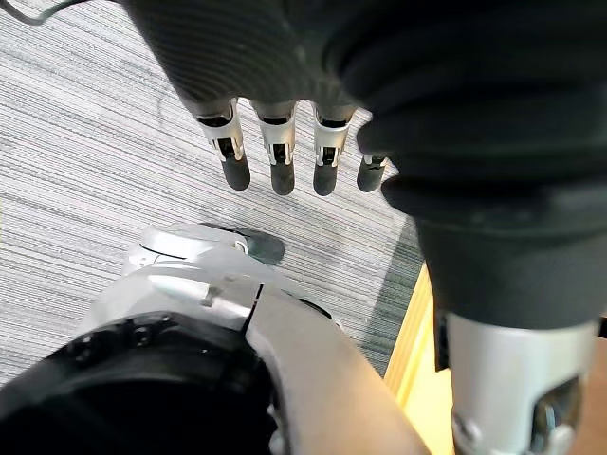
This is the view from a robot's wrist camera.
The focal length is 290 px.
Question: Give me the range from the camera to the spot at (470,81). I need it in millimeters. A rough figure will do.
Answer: 44 mm

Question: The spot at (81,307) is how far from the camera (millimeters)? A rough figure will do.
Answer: 491 mm

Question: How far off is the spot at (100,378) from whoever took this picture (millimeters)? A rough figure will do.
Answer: 72 mm

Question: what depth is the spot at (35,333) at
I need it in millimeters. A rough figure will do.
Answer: 473 mm

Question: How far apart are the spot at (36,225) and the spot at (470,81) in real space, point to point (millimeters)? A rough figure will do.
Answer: 641 mm

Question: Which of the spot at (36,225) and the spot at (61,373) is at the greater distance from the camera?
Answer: the spot at (36,225)

